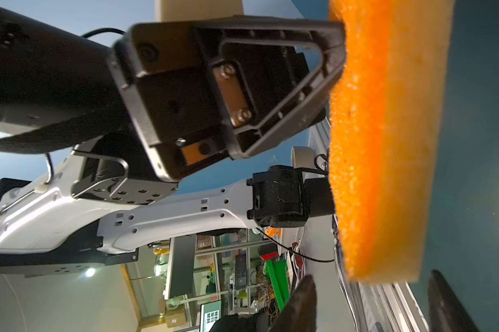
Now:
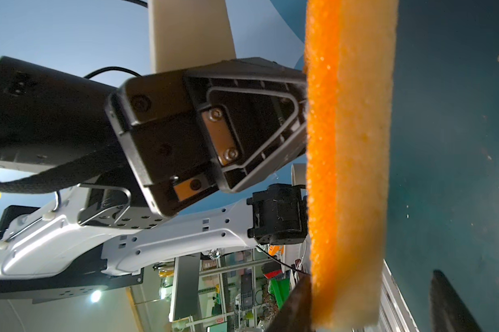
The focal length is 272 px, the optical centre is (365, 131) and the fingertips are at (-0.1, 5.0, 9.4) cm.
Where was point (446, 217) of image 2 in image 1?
[462, 205]
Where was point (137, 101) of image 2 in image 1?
[143, 49]
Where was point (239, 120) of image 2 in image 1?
[252, 77]
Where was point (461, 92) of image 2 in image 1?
[486, 72]
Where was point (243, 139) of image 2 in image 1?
[256, 98]
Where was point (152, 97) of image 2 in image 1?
[159, 46]
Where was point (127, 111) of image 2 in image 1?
[132, 61]
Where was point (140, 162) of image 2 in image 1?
[146, 119]
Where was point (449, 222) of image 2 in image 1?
[466, 211]
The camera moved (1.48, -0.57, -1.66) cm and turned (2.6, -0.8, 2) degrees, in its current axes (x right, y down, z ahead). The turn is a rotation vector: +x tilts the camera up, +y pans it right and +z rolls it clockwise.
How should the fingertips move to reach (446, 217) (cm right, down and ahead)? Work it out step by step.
In image 1: (462, 205)
Lens distortion: small
With the camera's turn undone = (462, 205) rotated by (-2.6, 0.8, -2) degrees = (470, 215)
Shift in x = 470 - 446 = 24 px
Pixels from centre = 470 - 365 = 105 px
Depth = (focal length × move right - pixels from centre × move ahead) / shift = (272 × 1.48 - 105 × (-1.66)) / 24 = (402.56 - (-174.3)) / 24 = 576.86 / 24 = 24.0 cm
Right of the camera ≈ 7.1 cm
Down from the camera ≈ 7.2 cm
From the fingertips = (right, down, depth) - fingertips = (7.1, 7.2, 24.0) - (-0.1, 5.0, 9.4) = (7.2, 2.2, 14.6) cm
Between the fingers? no
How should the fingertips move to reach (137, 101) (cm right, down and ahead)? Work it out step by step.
In image 1: (143, 49)
Lens distortion: small, but non-square pixels can throw off triangulation
Depth ≈ 12.8 cm
Right of the camera = (x - centre x) × depth / focal length = (137 - 365) × 12.8 / 272 = -10.7 cm
Down from the camera = (y - centre y) × depth / focal length = (101 - 131) × 12.8 / 272 = -1.4 cm
From the fingertips = (right, down, depth) - fingertips = (-10.7, -1.4, 12.8) - (-0.1, 5.0, 9.4) = (-10.6, -6.4, 3.4) cm
Between the fingers? no
